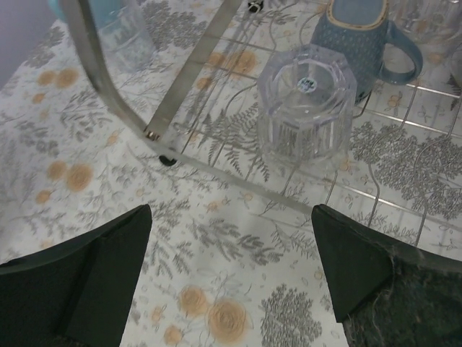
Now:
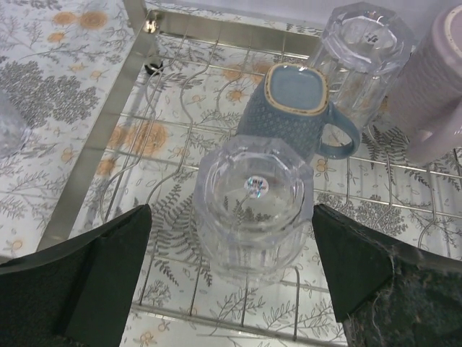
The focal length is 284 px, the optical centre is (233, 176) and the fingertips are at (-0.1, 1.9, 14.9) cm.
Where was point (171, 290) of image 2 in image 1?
[236, 178]
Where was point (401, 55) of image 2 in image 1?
out of view
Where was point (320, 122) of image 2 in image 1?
[375, 38]
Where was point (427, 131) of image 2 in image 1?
out of view
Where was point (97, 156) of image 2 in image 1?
[196, 69]
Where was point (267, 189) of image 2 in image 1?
[314, 88]
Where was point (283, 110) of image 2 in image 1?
[340, 26]
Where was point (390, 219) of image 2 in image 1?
[455, 159]
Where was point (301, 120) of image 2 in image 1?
[356, 35]
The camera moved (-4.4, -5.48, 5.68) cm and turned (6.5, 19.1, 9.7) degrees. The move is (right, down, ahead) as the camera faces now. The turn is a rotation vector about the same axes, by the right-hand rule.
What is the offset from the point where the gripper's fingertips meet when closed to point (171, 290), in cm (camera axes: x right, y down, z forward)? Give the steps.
Match in image 1: (236, 178)
Lens distortion: small
Without the rotation = (236, 178) rotated by (-6.5, -19.1, -9.7) degrees = (141, 219)
Shift in y = 219 − 290 = -71 px
Pixels from centre = 219 − 176 = 43 px
Depth = (focal length × move down − pixels from centre × move ahead) / shift = (284 × (-5.48) − 43 × 5.68) / (-71) = (-1556.32 − 244.24) / (-71) = -1800.56 / (-71) = 25.4 cm
Right of the camera = (x − centre x) × depth / focal length = (171 − 233) × 25.4 / 284 = -5.5 cm
Down from the camera = (y − centre y) × depth / focal length = (290 − 176) × 25.4 / 284 = 10.2 cm
From the fingertips = (right, down, depth) − fingertips = (-5.5, 10.2, 25.4) − (-0.1, 1.9, 14.9) = (-5.4, 8.3, 10.5) cm
Between the fingers? no
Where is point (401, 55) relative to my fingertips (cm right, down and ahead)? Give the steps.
Match in image 1: out of view, so can't triangulate
Estimated depth ≈ 20.1 cm
Right of the camera ≈ 12.1 cm
Down from the camera ≈ -8.7 cm
From the fingertips = (right, down, depth) − fingertips = (12.1, -8.7, 20.1) − (-0.1, 1.9, 14.9) = (12.2, -10.6, 5.2) cm
Between the fingers? no
